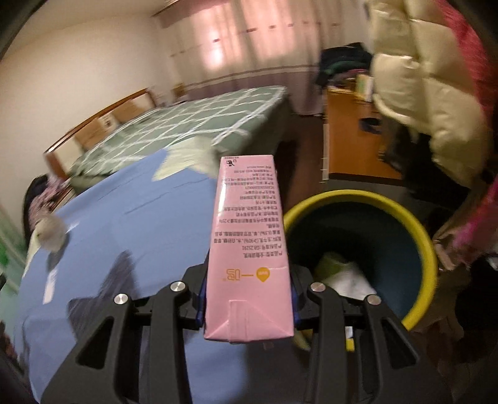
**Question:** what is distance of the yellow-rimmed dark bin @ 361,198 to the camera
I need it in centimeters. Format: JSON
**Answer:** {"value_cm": 26.5}

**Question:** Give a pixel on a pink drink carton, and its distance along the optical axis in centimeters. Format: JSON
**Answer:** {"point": [249, 249], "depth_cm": 9.3}

